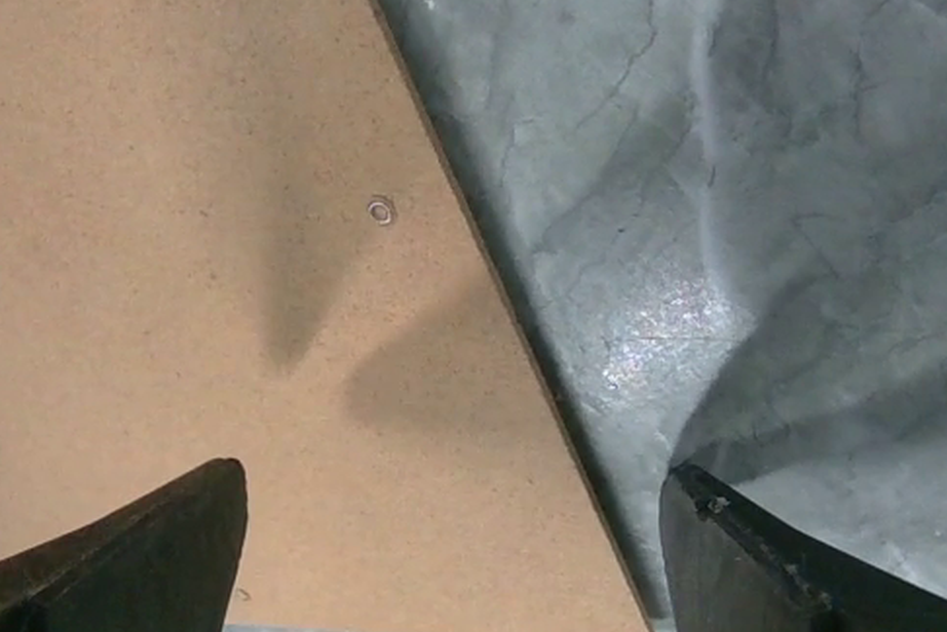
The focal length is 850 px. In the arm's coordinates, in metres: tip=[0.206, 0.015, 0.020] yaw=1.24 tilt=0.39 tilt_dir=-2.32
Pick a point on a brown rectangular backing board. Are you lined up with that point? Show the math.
Brown rectangular backing board: pixel (30, 129)
Going straight down, the gripper lands at: (477, 430)
Gap right in the picture ≈ -0.083 m
Gap up in the picture ≈ 0.047 m
Picture right, in the arm's axes = (cos(yaw), sin(yaw)) = (cos(1.24), sin(1.24)) = (0.325, 0.946)
Picture up, in the arm's axes = (-sin(yaw), cos(yaw)) = (-0.946, 0.325)
Move = gap right × picture right + gap up × picture up = -0.083 × (0.325, 0.946) + 0.047 × (-0.946, 0.325) = (-0.071, -0.063) m
Goal = tip + move = (0.206, 0.015) + (-0.071, -0.063) = (0.135, -0.048) m
Length of the move = √((-0.071)² + (-0.063)²) = 0.095 m
Lined up (within 0.02 m)? 0.095 ≥ 0.02, so no
